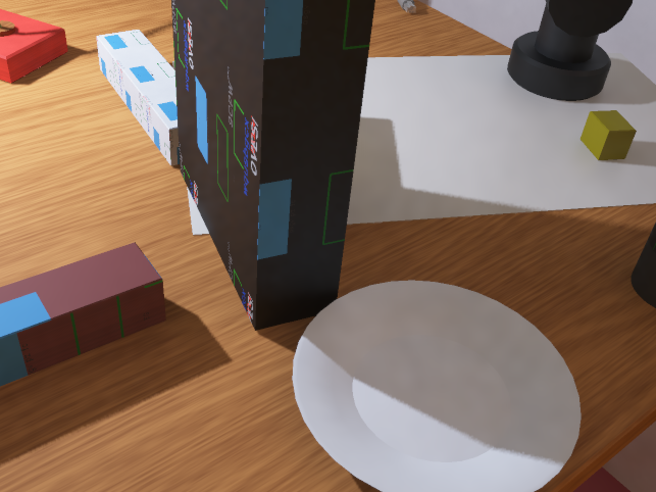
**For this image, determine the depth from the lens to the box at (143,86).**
~0.671 metres

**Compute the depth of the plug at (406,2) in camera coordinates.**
~0.945 metres

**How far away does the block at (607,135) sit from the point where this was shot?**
~0.692 metres

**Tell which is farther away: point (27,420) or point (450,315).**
point (450,315)

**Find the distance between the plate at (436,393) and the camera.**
~0.474 metres

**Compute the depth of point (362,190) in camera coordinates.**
~0.642 metres

